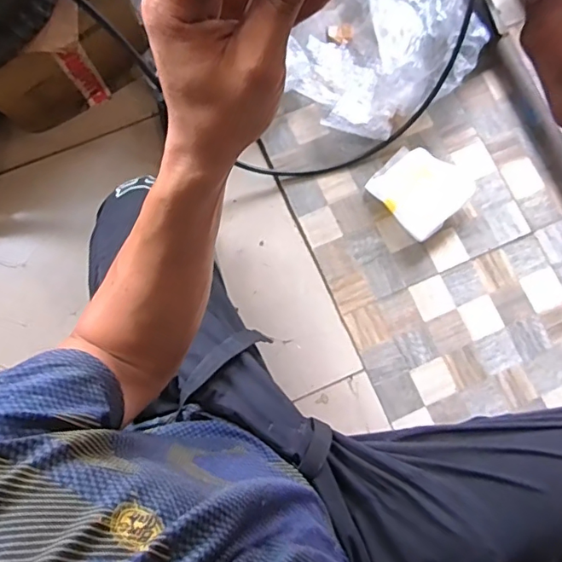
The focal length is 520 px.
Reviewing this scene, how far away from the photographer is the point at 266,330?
93.7cm

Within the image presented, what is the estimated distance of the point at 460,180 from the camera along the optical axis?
3.187 feet

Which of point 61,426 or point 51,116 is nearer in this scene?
point 61,426

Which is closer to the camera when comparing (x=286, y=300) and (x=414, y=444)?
(x=414, y=444)

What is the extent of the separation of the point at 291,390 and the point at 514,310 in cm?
43.9

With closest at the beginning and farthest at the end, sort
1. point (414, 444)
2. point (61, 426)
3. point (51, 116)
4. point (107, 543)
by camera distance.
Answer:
point (107, 543) < point (61, 426) < point (414, 444) < point (51, 116)

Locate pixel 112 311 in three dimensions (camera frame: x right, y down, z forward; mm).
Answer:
(-127, 23, 385)

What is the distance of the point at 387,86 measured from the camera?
0.944 meters

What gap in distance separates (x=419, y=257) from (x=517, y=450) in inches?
19.03

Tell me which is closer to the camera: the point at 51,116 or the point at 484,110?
the point at 51,116

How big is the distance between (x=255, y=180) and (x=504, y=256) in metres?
0.486

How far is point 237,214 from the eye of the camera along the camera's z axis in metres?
0.970

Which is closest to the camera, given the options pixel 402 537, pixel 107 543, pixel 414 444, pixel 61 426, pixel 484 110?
pixel 107 543

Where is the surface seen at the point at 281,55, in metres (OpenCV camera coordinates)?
(0.000, -0.108, 0.243)

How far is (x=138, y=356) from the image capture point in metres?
0.399

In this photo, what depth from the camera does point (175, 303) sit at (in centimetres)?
37.8

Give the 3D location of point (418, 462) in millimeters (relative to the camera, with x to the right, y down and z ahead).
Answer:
(147, 195, 579)

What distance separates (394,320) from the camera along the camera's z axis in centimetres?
95.3

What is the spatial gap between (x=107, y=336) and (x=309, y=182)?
665 millimetres

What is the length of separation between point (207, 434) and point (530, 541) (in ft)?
1.062

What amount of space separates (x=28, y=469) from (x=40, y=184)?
86.3 centimetres

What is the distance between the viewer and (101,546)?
240 millimetres

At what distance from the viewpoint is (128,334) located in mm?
387
